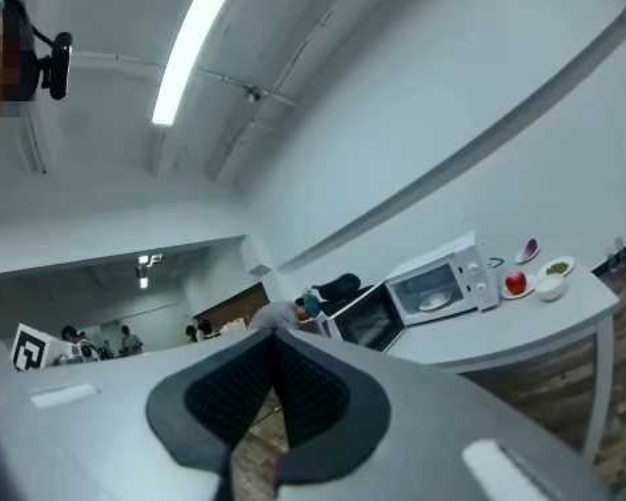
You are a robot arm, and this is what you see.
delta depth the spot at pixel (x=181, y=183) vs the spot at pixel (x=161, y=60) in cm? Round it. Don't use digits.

one hundred forty-three centimetres

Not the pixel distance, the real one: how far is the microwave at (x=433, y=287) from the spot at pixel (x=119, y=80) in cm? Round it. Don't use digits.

two hundred ninety-six centimetres

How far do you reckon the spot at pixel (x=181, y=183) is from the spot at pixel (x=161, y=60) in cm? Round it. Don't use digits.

one hundred sixty-nine centimetres

